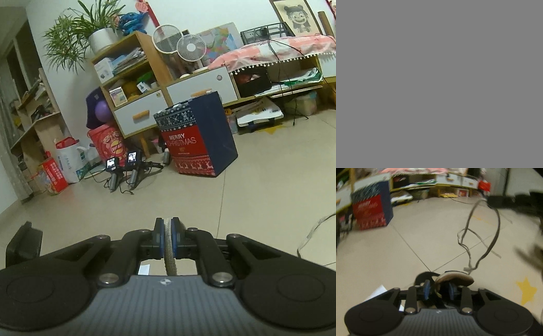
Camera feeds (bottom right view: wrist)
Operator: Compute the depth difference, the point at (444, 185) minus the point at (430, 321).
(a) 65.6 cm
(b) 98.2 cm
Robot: (b)
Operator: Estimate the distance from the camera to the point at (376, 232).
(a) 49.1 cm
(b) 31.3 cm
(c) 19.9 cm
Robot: (a)
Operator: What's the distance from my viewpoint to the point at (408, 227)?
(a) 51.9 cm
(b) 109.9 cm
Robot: (a)
